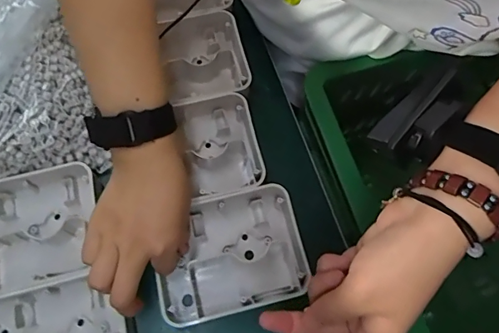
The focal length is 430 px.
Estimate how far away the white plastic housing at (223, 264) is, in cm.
39.2
